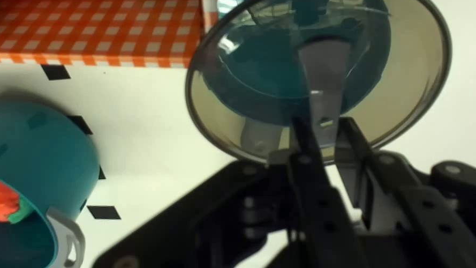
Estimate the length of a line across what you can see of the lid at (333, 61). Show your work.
Actual size ≈ 10.5 cm
Edge pixels: (186, 82), (450, 45)
Apparent size = √((450 − 186)² + (82 − 45)²) = 267 px
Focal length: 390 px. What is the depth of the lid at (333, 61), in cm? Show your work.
Depth = focal length × actual size ÷ apparent size = 390 × 10.5 ÷ 267 = 15.3 cm
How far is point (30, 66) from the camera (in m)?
0.285
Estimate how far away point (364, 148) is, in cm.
13.6
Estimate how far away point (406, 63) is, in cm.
16.2
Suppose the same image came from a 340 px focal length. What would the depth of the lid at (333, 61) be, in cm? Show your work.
Depth = focal length × actual size ÷ apparent size = 340 × 10.5 ÷ 267 = 13.4 cm
